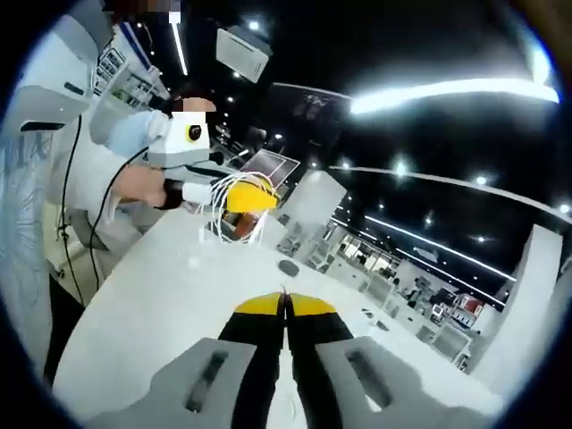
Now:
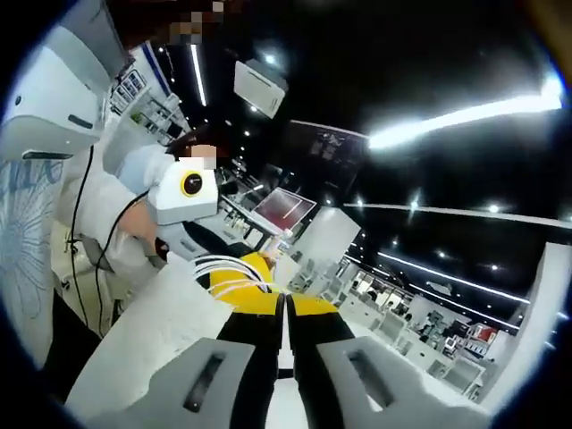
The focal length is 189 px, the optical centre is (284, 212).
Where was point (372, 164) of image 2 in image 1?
[357, 125]
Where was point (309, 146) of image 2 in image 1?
[293, 107]
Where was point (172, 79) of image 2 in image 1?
[152, 53]
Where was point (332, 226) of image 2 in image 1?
[318, 189]
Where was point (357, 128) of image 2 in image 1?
[343, 89]
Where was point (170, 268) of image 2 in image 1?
[156, 229]
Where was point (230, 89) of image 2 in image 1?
[212, 57]
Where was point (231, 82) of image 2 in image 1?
[213, 49]
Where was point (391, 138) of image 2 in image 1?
[377, 102]
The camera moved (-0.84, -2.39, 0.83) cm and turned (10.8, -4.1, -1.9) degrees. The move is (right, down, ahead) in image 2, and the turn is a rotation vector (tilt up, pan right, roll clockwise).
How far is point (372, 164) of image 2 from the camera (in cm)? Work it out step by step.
In image 1: (357, 125)
Lens distortion: too large to triangulate
Depth by eye ~ 293.9 cm
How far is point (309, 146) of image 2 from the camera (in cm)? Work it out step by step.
In image 1: (293, 107)
Lens distortion: too large to triangulate
Depth by eye ~ 104.9 cm
